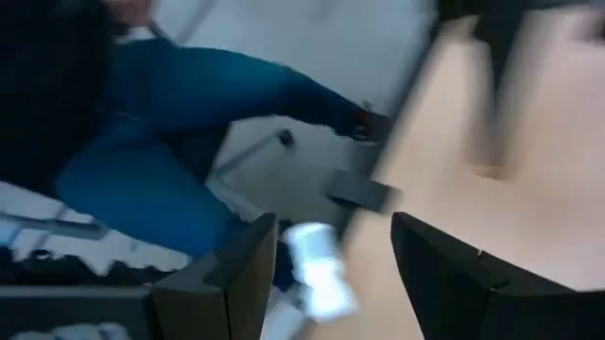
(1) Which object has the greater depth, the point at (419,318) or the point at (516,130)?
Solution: The point at (516,130).
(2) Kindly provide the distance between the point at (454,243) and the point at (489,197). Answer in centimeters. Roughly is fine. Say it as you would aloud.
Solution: Nineteen centimetres.
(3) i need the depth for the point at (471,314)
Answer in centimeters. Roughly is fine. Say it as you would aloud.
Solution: Six centimetres.
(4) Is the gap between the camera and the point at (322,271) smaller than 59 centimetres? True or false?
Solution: True.
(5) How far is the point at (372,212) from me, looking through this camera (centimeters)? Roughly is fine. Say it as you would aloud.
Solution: Twenty-six centimetres.
